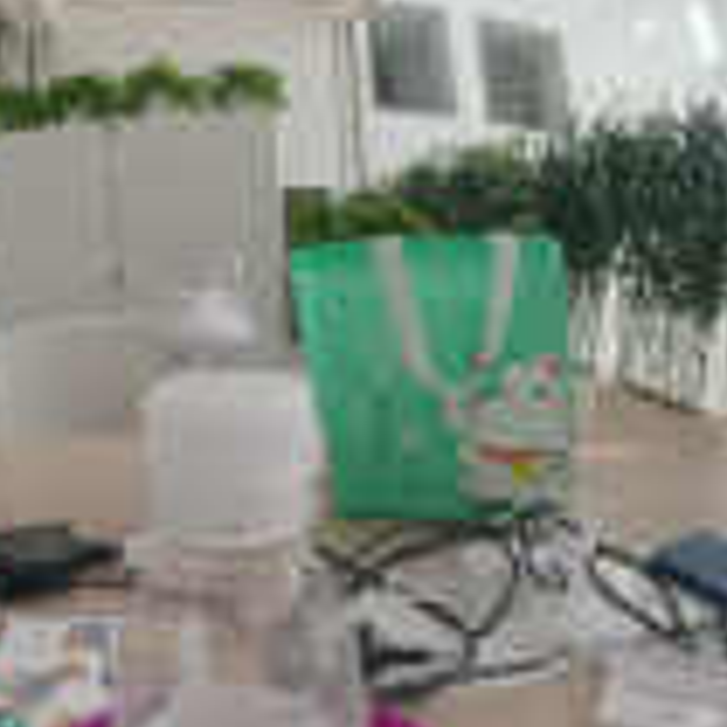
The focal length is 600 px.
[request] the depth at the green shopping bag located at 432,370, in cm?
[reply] 52 centimeters
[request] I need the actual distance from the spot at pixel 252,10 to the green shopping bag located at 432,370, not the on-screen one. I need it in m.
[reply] 6.61 meters
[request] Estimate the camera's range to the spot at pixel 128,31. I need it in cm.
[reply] 548 centimeters
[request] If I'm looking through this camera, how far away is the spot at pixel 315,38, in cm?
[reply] 590 centimeters
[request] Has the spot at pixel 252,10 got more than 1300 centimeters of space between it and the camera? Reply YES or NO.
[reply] NO
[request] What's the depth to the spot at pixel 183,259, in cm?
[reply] 268 centimeters
